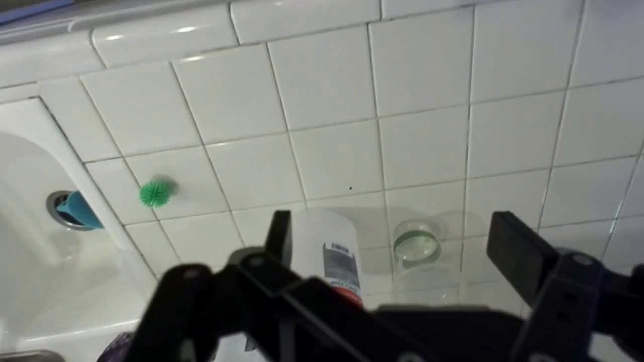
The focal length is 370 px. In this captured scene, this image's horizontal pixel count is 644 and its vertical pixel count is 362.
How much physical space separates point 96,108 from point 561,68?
54.5cm

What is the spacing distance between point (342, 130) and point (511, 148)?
8.71 inches

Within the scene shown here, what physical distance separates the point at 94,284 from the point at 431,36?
879 mm

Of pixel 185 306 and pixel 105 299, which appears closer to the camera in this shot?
pixel 185 306

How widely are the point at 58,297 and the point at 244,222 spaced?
1.947 feet

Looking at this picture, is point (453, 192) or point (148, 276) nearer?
point (453, 192)

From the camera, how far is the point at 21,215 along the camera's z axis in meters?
0.80

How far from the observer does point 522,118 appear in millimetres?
453

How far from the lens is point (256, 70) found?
0.42 metres

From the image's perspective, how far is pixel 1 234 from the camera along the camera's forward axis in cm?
76.7

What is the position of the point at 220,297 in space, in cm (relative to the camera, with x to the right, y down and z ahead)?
(-3.1, 3.5, 11.0)

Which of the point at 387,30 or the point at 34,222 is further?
the point at 34,222

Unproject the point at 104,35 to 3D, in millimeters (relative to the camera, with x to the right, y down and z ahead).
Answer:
(-237, -158, 400)

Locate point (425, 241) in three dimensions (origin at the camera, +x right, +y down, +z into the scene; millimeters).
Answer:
(150, 88, 540)

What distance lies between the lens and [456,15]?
38.6cm

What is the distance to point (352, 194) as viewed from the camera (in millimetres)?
520

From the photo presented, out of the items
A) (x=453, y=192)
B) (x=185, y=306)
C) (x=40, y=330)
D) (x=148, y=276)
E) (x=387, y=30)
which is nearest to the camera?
(x=185, y=306)

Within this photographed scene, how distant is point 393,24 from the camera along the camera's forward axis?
392 mm

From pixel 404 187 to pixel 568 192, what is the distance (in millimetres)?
230

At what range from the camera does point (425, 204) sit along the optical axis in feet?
1.74

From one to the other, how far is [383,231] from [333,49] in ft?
0.92

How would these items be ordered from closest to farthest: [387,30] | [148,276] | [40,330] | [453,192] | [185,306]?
[185,306] < [387,30] < [453,192] < [148,276] < [40,330]

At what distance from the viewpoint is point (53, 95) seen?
0.44m
